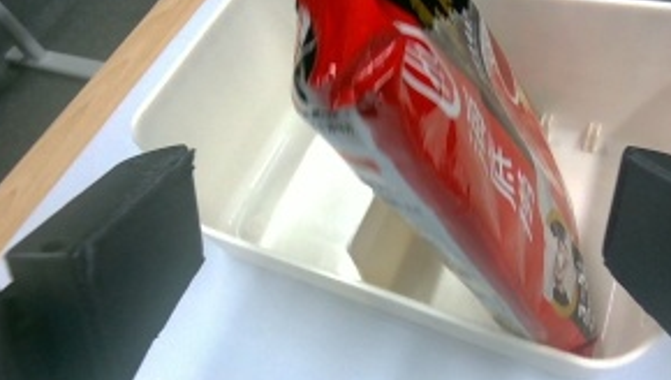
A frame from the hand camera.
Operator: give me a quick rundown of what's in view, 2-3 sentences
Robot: A red foil-type food packet with white Chinese characters is leaning inside an off-white plastic bin. The bin sits on a pale surface with a wood edge at the upper left, and dark floor shows beyond it. Two black gripper fingers come in from the left and right sides.
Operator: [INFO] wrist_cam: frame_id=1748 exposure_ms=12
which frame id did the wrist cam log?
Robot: 1748
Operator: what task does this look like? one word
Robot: Picking
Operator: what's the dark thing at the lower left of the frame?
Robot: a black gripper finger
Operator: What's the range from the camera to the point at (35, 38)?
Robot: 178.2 centimeters.
